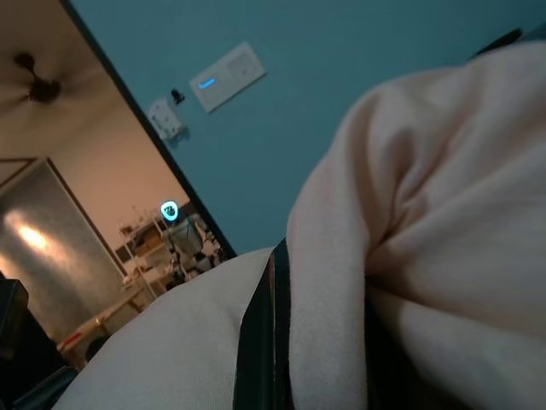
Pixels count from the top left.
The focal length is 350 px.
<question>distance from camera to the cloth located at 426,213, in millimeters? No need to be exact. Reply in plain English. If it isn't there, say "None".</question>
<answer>The distance between the camera and the cloth located at 426,213 comes out to 71 millimeters.</answer>
